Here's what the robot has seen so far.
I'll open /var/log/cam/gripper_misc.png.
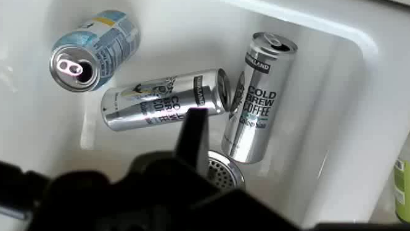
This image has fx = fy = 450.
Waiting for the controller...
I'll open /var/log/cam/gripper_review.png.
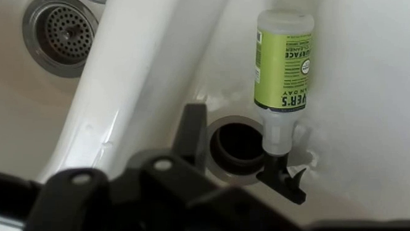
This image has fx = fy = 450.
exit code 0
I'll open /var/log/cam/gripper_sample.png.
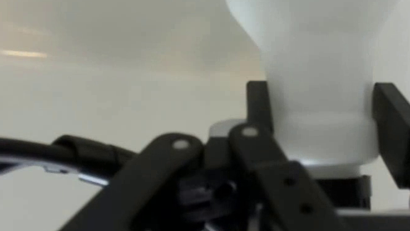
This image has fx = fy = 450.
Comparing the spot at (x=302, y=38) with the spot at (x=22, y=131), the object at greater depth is the spot at (x=22, y=131).
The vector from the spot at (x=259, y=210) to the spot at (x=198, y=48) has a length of 0.288m.
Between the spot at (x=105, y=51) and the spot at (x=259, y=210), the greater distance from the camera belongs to the spot at (x=105, y=51).
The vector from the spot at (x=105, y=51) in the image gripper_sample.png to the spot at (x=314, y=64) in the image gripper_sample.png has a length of 0.247m.
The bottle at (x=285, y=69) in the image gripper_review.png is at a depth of 0.521m.
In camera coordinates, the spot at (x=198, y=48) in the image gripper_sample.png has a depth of 0.374m.
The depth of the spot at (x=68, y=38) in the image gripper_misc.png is 0.468m.
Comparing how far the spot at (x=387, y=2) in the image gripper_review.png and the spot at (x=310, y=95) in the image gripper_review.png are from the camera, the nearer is the spot at (x=387, y=2) in the image gripper_review.png.
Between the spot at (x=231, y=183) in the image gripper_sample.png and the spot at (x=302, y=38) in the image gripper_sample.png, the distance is 0.065m.
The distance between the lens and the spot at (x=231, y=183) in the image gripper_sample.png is 0.102m.
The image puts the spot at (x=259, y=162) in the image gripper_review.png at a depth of 0.679m.
